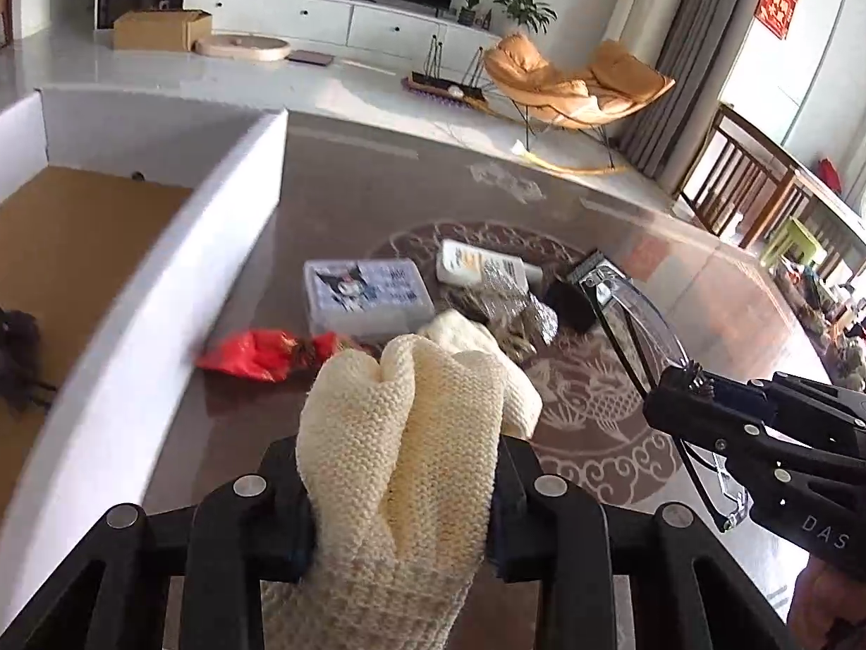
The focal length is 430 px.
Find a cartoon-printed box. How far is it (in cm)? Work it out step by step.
Location: (367, 295)
Opposite edges: (307, 300), (431, 300)
Apparent span = 431 − 307 = 124 px
Actual span ≈ 9.1 cm
Depth = focal length × actual span ÷ apparent span = 430 × 9.1 ÷ 124 = 31.6 cm
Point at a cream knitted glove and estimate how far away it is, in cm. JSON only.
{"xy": [406, 425], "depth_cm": 9.1}
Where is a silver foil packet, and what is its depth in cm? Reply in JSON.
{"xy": [515, 310], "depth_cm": 31.1}
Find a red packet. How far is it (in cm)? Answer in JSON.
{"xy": [256, 355], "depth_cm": 25.9}
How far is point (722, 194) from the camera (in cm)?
184.8
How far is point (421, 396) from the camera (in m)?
0.096
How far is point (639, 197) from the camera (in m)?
2.056
